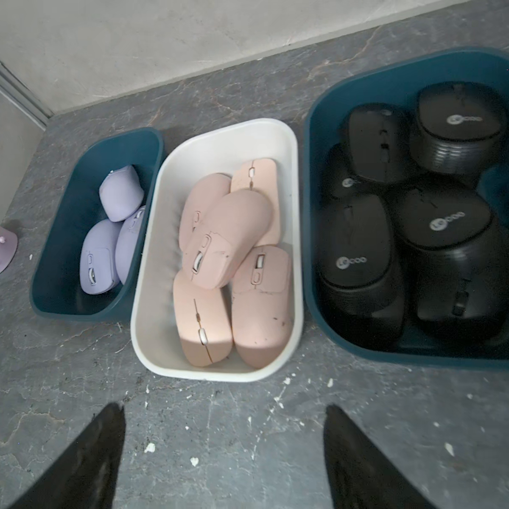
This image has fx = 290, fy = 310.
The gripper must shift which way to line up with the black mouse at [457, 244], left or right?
Right.
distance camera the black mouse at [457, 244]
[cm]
19.2 cm.
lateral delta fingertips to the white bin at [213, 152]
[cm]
1.7 cm left.
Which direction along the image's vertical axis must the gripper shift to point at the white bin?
Up.
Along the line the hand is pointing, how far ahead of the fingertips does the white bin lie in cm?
28.7 cm.
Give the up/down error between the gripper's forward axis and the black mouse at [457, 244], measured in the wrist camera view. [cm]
0.8 cm up.
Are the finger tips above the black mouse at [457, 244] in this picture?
No.
